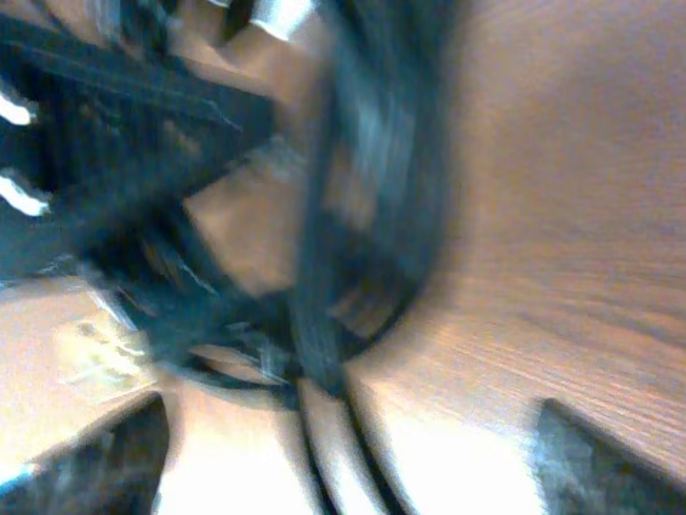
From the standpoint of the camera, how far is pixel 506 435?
0.672ft

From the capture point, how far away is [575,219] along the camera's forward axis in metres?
0.206

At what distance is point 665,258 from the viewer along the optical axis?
0.168 meters

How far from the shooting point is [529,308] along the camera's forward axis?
21.4cm

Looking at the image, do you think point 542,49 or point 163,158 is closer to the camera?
point 163,158

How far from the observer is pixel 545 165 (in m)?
0.230

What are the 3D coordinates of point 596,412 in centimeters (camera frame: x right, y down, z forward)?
(9.7, 5.9, 17.4)

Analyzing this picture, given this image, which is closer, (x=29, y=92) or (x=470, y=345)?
(x=29, y=92)

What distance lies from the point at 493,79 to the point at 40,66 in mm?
251

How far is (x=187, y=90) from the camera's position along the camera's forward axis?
11.8cm

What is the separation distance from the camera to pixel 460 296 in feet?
0.844

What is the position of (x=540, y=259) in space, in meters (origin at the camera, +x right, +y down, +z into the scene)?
(0.094, 0.001, 0.216)

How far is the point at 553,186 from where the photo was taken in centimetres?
22.2

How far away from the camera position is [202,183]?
12.1cm

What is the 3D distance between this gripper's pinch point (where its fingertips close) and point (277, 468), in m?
0.330

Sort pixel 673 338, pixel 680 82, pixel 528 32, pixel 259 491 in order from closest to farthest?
pixel 673 338 → pixel 680 82 → pixel 528 32 → pixel 259 491

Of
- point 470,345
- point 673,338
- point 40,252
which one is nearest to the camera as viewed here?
point 40,252

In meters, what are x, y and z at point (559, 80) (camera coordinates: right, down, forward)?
(0.113, -0.092, 0.238)

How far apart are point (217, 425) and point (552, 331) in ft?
1.503

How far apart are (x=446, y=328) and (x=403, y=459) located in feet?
0.254

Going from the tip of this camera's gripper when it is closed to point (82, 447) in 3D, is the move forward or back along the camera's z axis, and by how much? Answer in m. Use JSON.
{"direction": "back", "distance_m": 0.025}

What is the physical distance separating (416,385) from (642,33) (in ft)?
0.680

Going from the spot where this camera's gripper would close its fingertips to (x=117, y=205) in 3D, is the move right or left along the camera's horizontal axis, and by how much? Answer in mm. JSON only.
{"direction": "left", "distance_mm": 56}

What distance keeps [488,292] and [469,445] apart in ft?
0.249

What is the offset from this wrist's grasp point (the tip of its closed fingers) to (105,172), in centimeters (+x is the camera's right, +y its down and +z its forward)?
(-5.9, -5.5, 1.6)

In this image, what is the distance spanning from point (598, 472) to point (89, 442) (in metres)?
0.077
